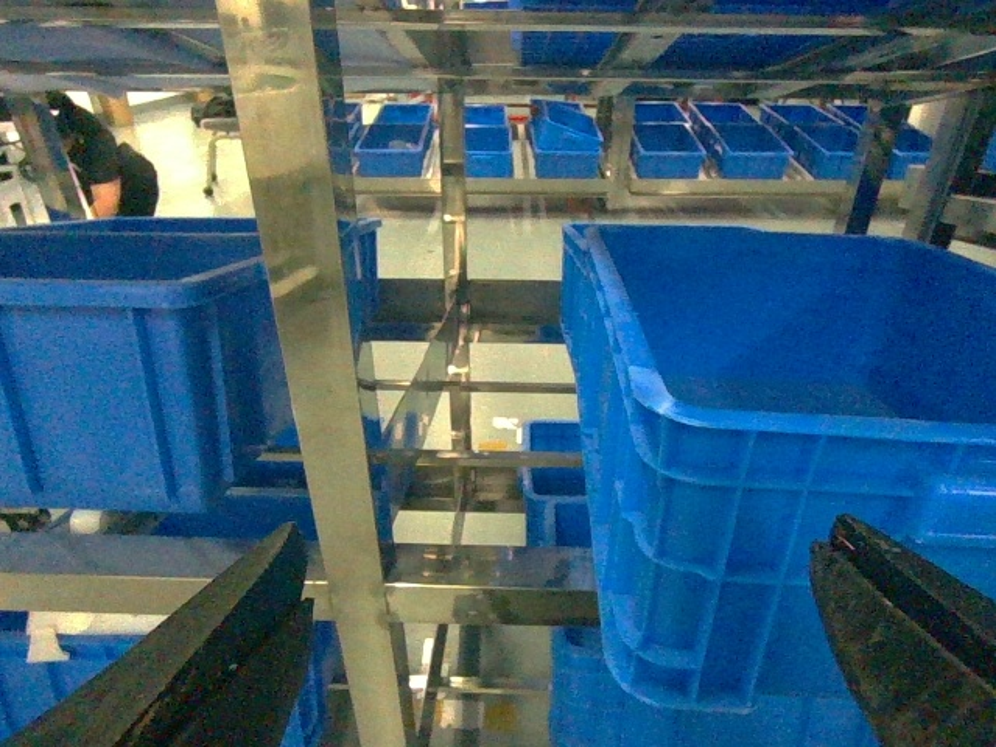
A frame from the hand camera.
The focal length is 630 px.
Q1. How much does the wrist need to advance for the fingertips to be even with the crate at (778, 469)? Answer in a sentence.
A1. Projected onto the approach axis, the distance from the fingertips to the crate at (778, 469) comes to 12.0 centimeters.

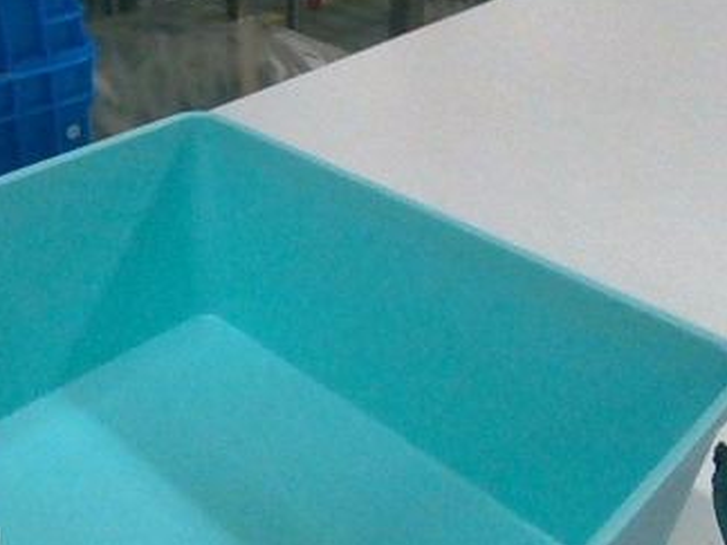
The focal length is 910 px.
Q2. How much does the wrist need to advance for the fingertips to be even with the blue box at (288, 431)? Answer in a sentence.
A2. Projected onto the approach axis, the distance from the fingertips to the blue box at (288, 431) comes to 19.1 centimeters.

